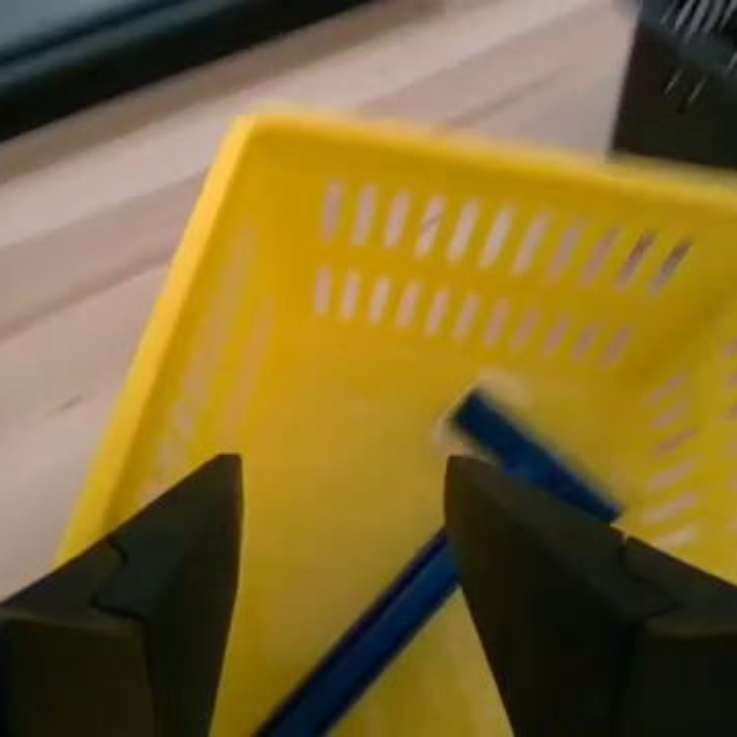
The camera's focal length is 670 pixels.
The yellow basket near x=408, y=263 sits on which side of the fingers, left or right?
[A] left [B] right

[B] right

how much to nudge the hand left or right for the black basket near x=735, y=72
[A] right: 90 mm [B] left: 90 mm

[A] right: 90 mm

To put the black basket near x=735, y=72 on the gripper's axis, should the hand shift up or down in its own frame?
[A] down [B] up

[B] up

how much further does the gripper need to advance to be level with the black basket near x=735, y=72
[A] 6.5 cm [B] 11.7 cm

[A] 6.5 cm

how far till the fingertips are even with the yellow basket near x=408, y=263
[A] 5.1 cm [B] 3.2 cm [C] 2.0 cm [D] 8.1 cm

[A] 5.1 cm

